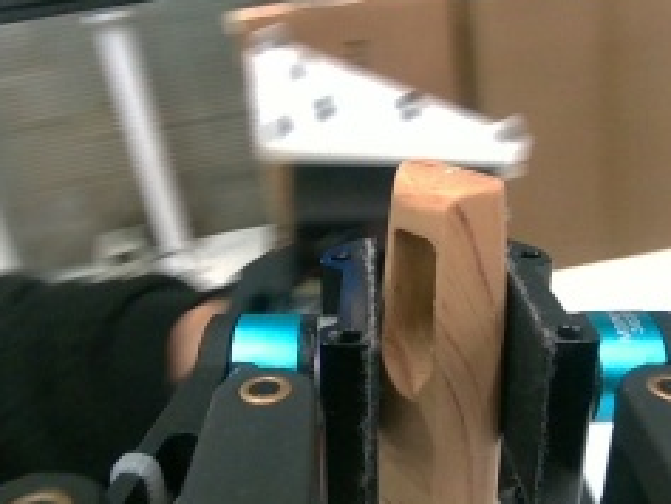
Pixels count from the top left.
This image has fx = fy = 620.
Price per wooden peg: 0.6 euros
### From the camera, how far is point <69, 111>? Report lengths in feet. Spell it out.
eight feet

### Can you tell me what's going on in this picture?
A black gripper with bright teal parts is holding an upright piece of wood with a slot in it, in front of a blurry background with a white bracket and brown panels.

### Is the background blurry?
Yes, it is.

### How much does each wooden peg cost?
Each wooden peg costs 0.6 euros.

